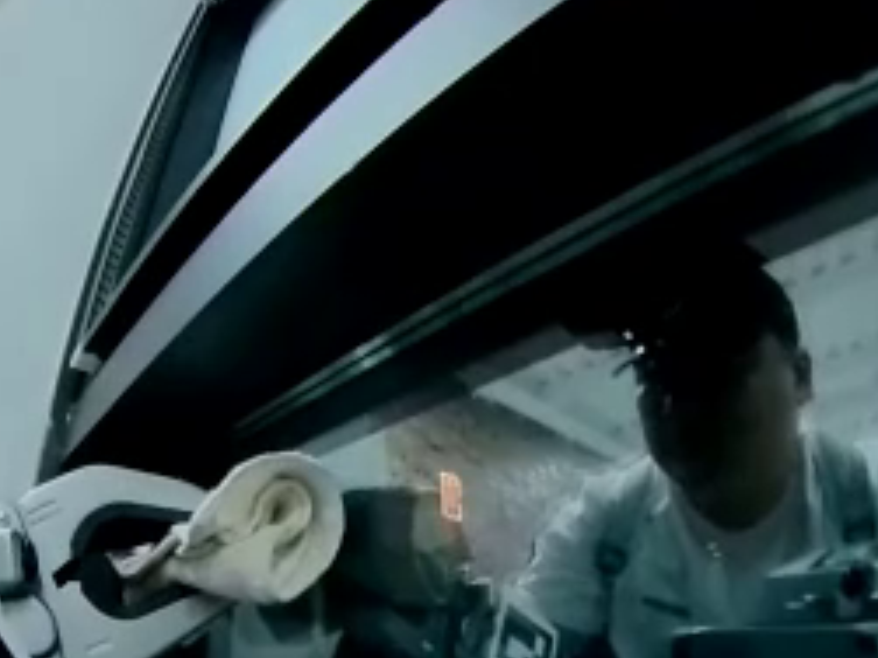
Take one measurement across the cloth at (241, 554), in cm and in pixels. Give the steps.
Physical size ≈ 5.7 cm
Edges: (204, 502), (280, 607)
Size in pixels = sqrt((280 - 204)^2 + (607 - 502)^2) = 130 px
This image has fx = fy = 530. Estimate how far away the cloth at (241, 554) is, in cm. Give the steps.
Distance = focal length * physical size / size in pixels = 530 * 5.7 / 130 = 23.2 cm
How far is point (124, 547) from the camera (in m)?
0.248
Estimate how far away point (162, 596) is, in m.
0.232
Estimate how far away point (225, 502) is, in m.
0.222
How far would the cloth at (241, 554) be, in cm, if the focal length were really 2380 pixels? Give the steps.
Distance = focal length * physical size / size in pixels = 2380 * 5.7 / 130 = 104.4 cm
